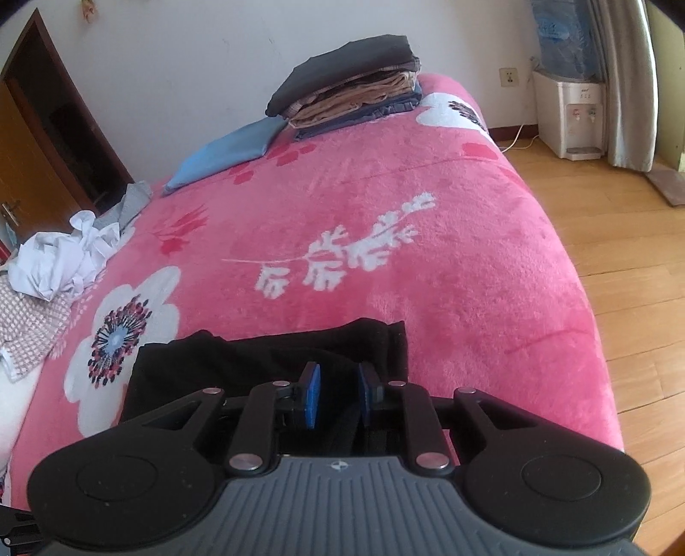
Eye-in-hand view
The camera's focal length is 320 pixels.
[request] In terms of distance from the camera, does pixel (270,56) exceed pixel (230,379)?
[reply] yep
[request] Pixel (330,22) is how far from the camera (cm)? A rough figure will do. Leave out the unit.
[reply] 99
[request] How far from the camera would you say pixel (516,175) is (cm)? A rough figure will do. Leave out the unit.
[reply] 29
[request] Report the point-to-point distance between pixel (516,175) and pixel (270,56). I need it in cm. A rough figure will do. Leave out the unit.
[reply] 135
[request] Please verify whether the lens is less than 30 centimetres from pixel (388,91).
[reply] nope
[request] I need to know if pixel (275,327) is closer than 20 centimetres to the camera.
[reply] nope
